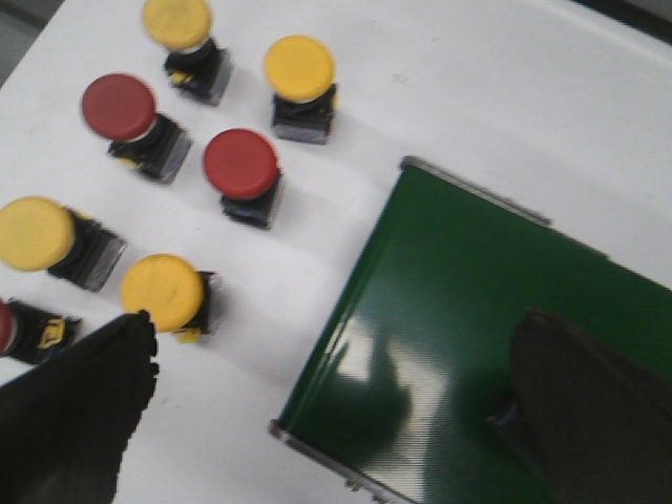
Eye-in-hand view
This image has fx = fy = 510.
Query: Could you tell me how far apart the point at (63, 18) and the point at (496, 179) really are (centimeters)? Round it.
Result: 31 centimetres.
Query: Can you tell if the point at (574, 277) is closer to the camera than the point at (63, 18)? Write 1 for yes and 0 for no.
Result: 1
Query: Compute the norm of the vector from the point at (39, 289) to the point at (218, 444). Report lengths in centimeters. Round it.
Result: 14 centimetres.
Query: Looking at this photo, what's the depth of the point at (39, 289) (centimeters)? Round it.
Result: 32 centimetres.
